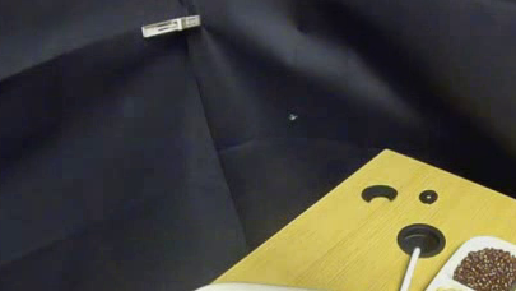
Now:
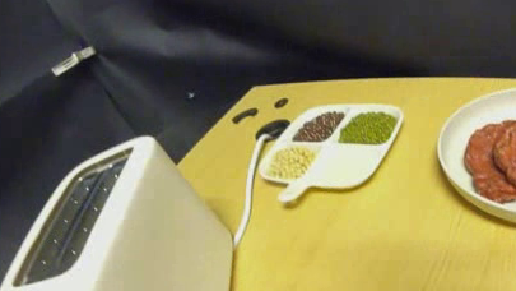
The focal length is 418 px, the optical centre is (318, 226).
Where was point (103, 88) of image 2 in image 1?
[192, 70]
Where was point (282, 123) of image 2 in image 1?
[433, 233]
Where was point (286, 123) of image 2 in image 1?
[440, 237]
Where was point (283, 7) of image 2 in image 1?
[482, 77]
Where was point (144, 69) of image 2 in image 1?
[251, 67]
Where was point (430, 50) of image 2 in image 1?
out of view
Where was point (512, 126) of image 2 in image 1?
out of view
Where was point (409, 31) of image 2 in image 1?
out of view
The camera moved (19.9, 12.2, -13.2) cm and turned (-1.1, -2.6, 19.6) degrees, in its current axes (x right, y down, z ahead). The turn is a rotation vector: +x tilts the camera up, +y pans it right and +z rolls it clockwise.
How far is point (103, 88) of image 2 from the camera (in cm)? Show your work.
In image 1: (192, 70)
Lens distortion: too large to triangulate
Estimated depth ≈ 81.6 cm
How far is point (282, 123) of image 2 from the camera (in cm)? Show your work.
In image 1: (433, 233)
Lens distortion: too large to triangulate
Estimated depth ≈ 58.8 cm
